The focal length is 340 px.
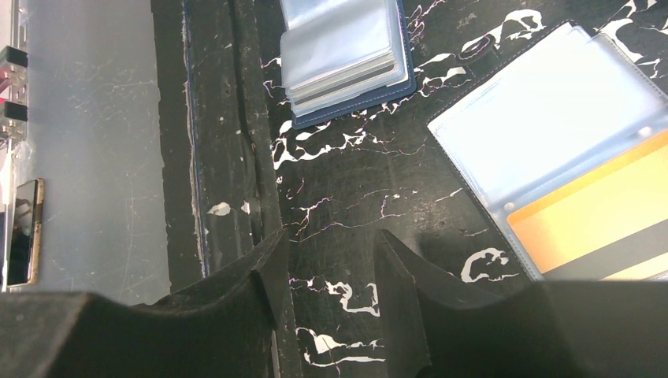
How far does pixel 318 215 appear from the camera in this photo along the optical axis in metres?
0.27

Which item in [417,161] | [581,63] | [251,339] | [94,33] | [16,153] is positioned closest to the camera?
[251,339]

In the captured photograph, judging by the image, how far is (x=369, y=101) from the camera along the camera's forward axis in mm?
253

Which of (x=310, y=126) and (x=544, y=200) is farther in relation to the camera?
(x=310, y=126)

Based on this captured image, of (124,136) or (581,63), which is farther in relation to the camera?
(124,136)

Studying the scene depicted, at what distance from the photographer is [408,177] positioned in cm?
23.6

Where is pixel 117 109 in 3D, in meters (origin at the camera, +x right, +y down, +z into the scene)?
(-0.284, -0.108, 0.443)

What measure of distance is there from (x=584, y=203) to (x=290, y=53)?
0.750 ft

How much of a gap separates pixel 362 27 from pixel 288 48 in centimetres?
6.5

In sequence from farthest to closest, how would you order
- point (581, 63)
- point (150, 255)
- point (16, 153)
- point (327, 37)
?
point (16, 153), point (150, 255), point (327, 37), point (581, 63)

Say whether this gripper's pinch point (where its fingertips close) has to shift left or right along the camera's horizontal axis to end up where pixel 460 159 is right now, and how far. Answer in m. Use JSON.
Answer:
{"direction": "right", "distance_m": 0.079}

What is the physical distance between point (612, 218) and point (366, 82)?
163mm

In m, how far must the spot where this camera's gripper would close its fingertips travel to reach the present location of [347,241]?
0.11

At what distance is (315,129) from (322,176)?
4.0 centimetres

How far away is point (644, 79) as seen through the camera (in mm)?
169

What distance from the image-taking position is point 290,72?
0.28 metres

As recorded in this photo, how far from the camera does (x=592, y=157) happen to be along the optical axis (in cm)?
17.5

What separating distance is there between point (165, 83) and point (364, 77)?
10.57 inches

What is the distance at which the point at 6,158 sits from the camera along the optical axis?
628mm

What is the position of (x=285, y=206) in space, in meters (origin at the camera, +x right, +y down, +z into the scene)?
(-0.041, 0.012, 0.288)

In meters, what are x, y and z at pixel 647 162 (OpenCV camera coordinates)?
(0.151, -0.014, 0.163)

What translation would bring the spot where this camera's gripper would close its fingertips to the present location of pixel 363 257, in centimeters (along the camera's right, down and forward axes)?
(2.3, 2.8, 9.8)

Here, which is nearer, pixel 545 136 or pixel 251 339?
pixel 251 339

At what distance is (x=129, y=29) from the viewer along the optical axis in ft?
1.47

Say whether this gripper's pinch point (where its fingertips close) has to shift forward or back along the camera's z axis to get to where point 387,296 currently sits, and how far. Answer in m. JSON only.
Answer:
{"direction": "back", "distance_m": 0.034}

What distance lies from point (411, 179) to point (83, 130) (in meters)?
0.49

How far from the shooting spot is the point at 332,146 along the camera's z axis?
0.27 m
